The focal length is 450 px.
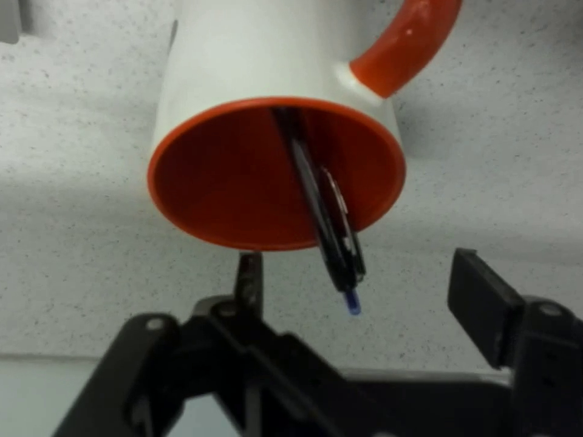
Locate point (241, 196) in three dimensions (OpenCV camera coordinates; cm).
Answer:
(-2.1, -0.9, 18.3)

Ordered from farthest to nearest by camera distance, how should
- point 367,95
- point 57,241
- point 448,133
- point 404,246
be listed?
point 404,246
point 57,241
point 448,133
point 367,95

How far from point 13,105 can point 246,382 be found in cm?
21.9

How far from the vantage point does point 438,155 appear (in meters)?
0.285

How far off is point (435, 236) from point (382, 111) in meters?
0.268

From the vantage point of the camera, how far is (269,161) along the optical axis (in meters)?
0.195

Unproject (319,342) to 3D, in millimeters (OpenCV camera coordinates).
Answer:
(20, 92, 330)

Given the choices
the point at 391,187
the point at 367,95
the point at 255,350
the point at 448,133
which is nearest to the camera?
the point at 255,350

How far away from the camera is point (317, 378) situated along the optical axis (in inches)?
3.45

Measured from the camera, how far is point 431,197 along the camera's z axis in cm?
32.4

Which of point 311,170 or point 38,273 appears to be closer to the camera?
point 311,170

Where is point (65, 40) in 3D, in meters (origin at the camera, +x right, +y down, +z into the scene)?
(-0.105, -0.083, 0.204)

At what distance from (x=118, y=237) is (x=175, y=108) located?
0.770 feet

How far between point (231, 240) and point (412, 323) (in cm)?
23.4

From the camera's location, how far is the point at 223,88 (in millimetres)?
117

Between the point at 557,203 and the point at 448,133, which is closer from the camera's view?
the point at 448,133

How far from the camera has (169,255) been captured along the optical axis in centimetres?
33.7

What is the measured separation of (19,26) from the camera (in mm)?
181

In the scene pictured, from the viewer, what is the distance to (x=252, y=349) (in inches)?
3.79

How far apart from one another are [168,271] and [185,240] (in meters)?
0.030

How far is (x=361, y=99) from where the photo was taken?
120mm

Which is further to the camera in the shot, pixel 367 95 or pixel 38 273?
pixel 38 273

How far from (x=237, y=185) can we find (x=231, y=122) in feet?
0.096
